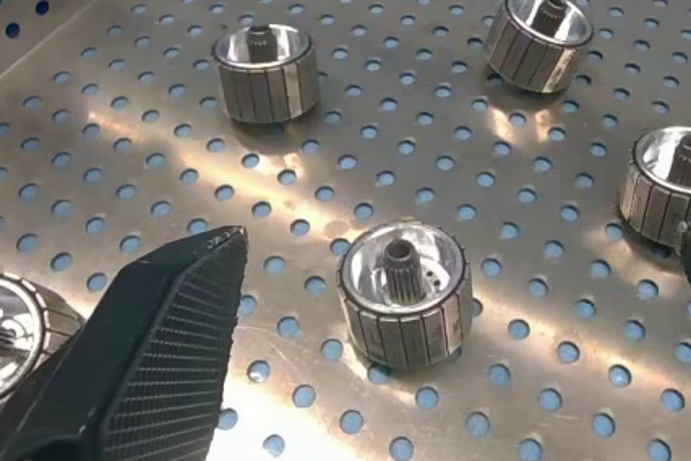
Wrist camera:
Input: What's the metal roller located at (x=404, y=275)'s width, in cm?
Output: 3.6
